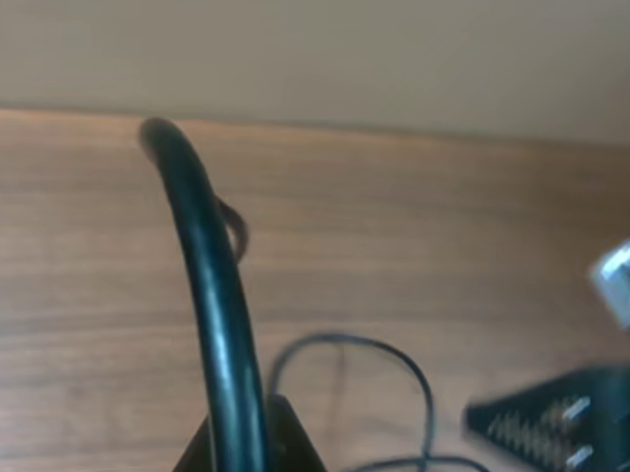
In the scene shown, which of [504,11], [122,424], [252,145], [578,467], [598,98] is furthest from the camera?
[598,98]

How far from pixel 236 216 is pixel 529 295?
316 mm

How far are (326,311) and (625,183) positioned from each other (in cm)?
46.2

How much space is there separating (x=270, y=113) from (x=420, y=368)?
307 mm

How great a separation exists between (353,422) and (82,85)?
0.406 m

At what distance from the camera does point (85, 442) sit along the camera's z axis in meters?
0.434

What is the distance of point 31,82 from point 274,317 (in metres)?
0.325

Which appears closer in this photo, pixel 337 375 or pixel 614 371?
pixel 614 371

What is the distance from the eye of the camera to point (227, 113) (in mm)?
629

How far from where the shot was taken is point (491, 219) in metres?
0.674

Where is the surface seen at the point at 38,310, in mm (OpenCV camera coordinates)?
(-230, 62, 470)

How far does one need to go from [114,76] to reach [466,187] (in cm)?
40.3

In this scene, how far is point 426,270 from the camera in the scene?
0.612 metres

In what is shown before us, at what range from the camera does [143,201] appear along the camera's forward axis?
551 millimetres

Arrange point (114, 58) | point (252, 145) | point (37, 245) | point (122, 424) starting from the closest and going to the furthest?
1. point (122, 424)
2. point (37, 245)
3. point (114, 58)
4. point (252, 145)

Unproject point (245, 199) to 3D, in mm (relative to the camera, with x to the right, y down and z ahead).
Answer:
(-71, -37, 587)

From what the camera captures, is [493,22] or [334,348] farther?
[493,22]

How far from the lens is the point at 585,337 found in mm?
632

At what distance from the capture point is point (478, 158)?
0.720m

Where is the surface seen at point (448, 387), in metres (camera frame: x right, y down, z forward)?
(0.119, 0.138, 0.553)

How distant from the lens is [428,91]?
2.144 ft

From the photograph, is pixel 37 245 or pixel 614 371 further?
pixel 37 245

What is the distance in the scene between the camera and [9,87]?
54.0 cm
